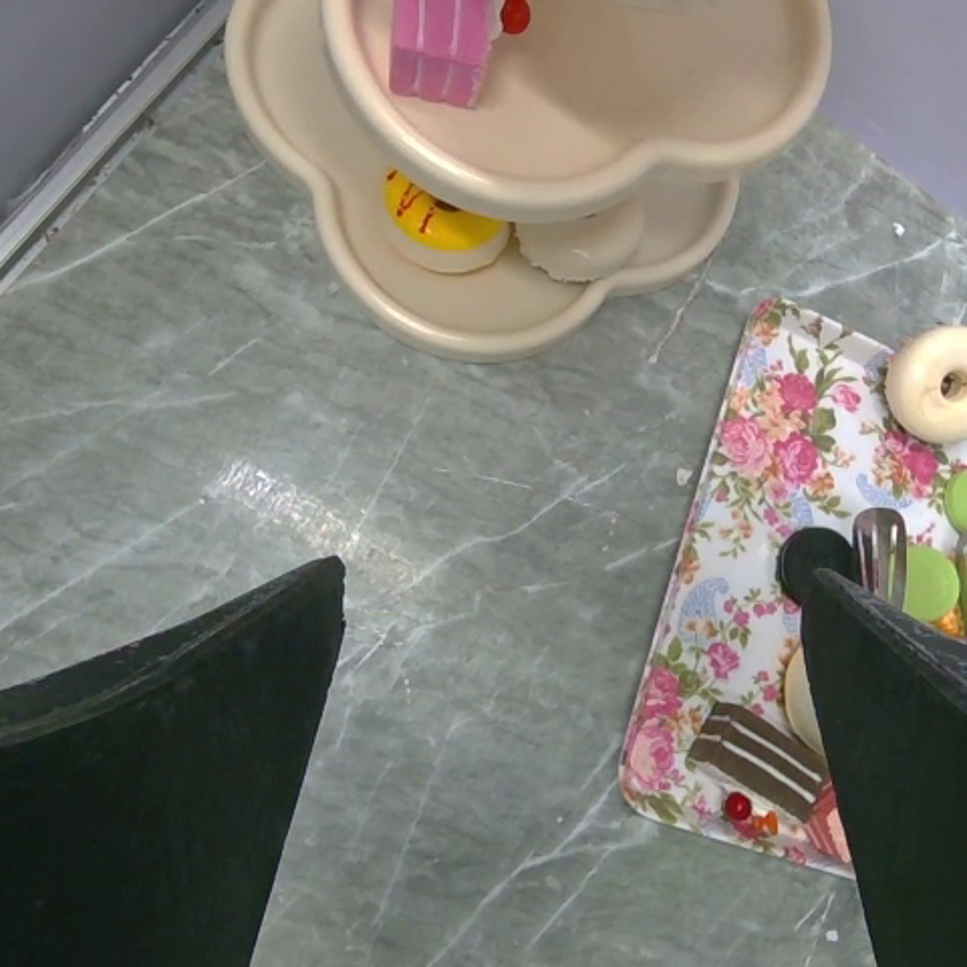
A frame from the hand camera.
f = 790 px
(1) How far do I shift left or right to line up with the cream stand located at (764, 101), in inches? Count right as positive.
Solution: 2.8
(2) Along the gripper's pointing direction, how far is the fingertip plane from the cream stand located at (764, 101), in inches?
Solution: 10.2
